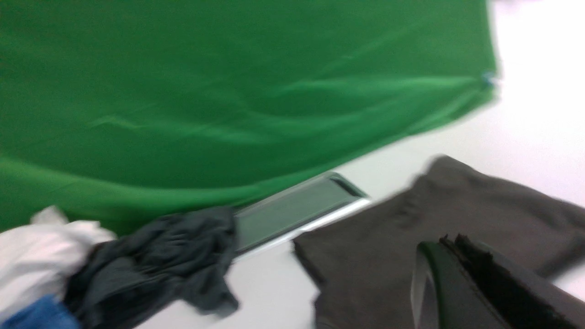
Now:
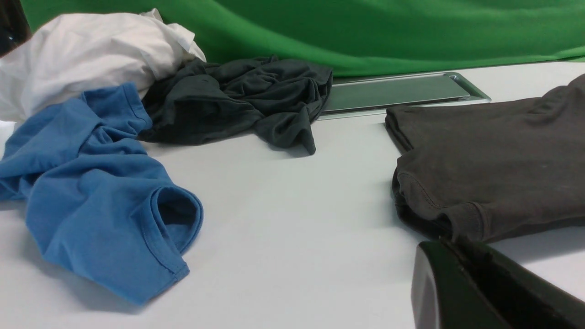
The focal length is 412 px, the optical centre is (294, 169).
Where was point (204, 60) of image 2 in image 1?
[113, 238]
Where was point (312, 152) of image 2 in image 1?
[239, 307]
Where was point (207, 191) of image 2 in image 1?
out of view
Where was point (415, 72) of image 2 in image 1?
[303, 181]
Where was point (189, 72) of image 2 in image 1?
[101, 262]
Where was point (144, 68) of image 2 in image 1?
[56, 275]
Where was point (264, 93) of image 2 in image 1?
[178, 258]
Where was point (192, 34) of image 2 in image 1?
[94, 224]
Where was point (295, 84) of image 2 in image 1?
[203, 241]
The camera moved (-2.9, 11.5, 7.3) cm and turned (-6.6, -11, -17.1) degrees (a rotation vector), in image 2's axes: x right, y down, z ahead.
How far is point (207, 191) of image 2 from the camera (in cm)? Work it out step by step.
Same point in image 1: out of view, so can't triangulate
Depth by eye ≈ 42.3 cm
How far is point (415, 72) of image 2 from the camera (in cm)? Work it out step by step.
Same point in image 1: (303, 181)
Lens distortion: small
Without the rotation = (303, 181) rotated by (6.6, 11, 17.1) degrees = (386, 148)
Parallax in y = 148 - 72 = 76 px
Pixels from centre = 148 - 169 = -21 px
Depth = (focal length × move down - pixels from centre × move ahead) / parallax = (412 × 11.5 - (-21) × 7.3) / 76 = (4738 - (-153.3)) / 76 = 4891.3 / 76 = 64.4 cm
